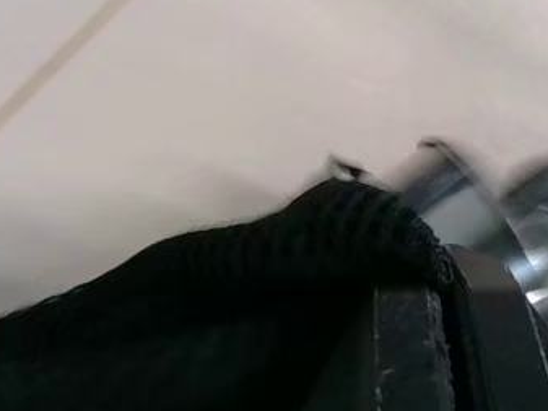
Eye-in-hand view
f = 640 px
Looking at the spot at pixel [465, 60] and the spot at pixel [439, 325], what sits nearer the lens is the spot at pixel [439, 325].
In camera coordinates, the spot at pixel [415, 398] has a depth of six centimetres.
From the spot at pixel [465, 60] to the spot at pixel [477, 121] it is four centimetres.
